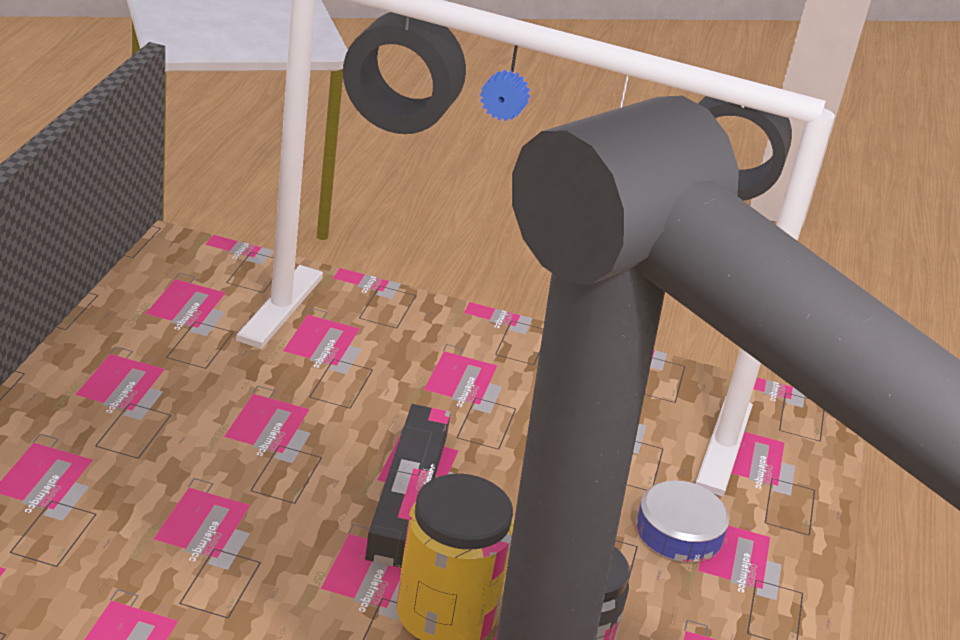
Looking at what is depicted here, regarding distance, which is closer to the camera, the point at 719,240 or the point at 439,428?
the point at 719,240

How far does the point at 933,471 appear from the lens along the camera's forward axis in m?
0.831

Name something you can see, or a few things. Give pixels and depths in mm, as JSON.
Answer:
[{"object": "jar", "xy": [455, 558], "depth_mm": 1207}, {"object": "can", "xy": [682, 521], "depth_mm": 1397}]

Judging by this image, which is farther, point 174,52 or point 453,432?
point 174,52

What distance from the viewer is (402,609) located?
4.179 ft

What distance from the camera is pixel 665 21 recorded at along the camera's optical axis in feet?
15.935

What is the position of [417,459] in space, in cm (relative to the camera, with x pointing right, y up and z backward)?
(-6.0, -13.3, -142.0)

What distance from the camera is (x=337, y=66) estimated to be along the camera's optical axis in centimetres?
320.2

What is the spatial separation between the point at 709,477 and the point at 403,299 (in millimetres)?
424

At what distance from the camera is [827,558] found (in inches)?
56.50

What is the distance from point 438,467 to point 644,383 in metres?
0.571

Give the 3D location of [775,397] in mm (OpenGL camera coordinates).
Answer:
(327, -86, -1646)

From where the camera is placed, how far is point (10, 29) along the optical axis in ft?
13.601

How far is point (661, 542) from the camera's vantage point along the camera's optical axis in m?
1.393

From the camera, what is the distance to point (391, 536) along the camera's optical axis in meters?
1.326

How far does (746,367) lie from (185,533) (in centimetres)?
57.0

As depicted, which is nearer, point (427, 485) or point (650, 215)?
point (650, 215)

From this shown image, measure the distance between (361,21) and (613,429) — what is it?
375.4 cm
